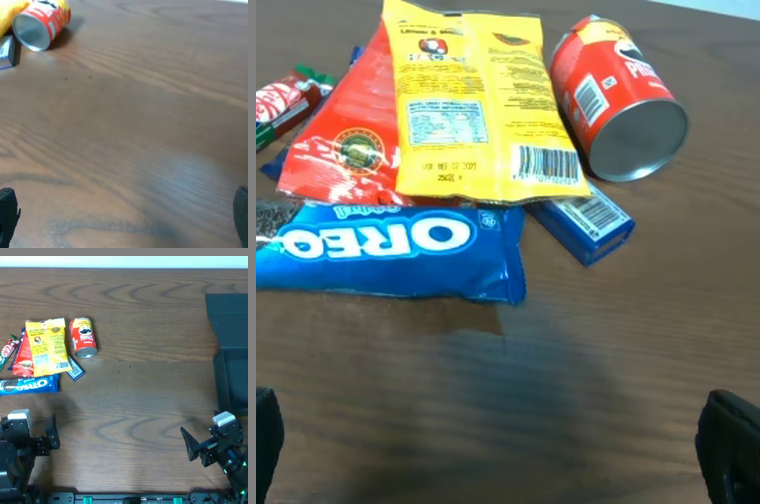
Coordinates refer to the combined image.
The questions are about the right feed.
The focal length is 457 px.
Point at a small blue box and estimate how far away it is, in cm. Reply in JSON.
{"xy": [587, 223], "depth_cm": 26.5}
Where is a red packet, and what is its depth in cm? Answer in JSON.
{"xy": [337, 140], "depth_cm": 26.0}
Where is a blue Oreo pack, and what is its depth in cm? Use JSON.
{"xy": [337, 241], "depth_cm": 21.2}
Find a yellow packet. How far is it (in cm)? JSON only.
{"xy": [472, 97], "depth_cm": 26.2}
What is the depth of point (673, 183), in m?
0.338
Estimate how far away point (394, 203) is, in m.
0.253
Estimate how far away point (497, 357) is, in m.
0.231
